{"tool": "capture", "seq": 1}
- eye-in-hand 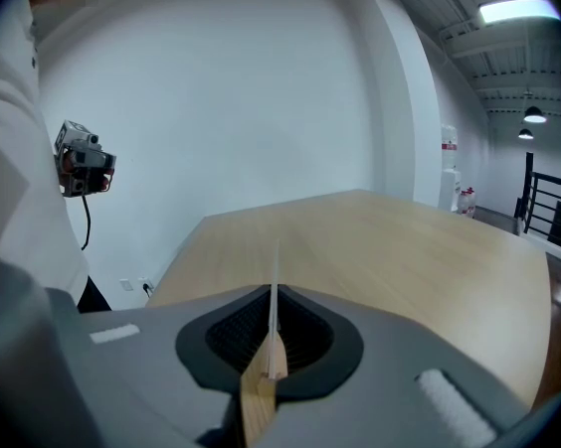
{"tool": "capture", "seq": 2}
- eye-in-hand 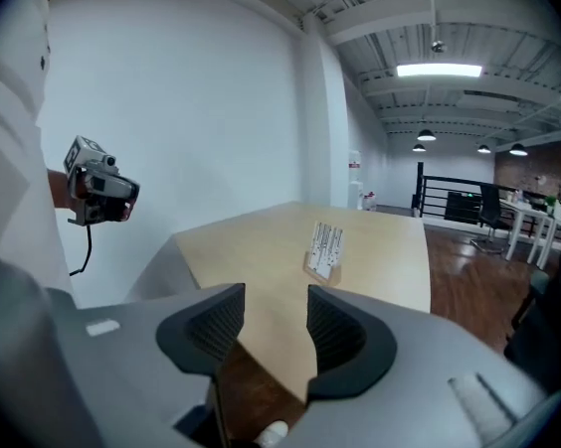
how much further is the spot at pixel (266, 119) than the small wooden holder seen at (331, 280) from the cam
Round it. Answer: 0.66 metres
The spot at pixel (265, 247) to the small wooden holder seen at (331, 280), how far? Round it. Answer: 0.29 metres
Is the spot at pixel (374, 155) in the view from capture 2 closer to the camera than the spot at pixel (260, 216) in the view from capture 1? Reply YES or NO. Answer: NO
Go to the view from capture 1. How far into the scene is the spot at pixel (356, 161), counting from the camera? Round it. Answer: 0.91 metres
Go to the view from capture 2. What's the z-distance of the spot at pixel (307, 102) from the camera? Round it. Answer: 1.25 metres
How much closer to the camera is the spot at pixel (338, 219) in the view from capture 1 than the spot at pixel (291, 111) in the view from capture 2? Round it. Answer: 0.64 metres
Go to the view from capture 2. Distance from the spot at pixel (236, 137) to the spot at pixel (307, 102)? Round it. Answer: 0.96 metres
